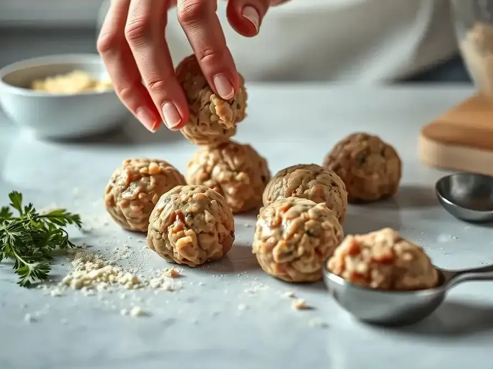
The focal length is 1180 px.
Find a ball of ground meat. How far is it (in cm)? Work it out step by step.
Location: (383, 262)
Endpoints: (333, 254), (437, 272)
Size in the image = sqrt((437 - 333)^2 + (272 - 254)^2) = 106 px
Physical size: about 4.5 cm
Distance = focal length * physical size / size in the image = 1180 * 4.5 / 106 = 50.1 cm
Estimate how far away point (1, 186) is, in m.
0.65
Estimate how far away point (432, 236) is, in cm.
58.6
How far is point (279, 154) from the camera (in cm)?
68.9
